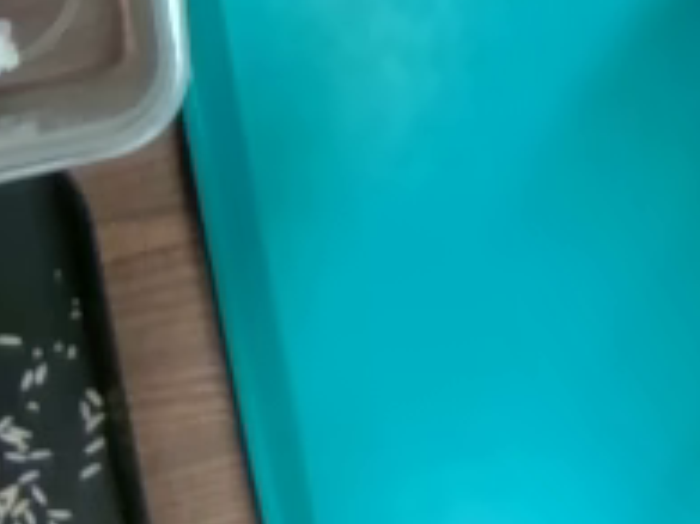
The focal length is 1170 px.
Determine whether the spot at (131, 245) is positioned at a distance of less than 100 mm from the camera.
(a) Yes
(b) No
b

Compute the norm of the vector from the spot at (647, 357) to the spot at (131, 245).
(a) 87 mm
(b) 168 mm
b

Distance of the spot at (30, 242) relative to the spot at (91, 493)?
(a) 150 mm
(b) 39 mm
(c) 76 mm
c

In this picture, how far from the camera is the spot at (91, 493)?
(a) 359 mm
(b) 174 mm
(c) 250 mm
a

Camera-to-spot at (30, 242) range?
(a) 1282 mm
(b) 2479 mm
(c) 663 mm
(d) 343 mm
d

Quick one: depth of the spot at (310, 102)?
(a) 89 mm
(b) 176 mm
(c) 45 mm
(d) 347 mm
d

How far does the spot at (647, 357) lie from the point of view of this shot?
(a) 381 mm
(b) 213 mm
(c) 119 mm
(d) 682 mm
a

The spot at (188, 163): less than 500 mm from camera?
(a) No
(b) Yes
b

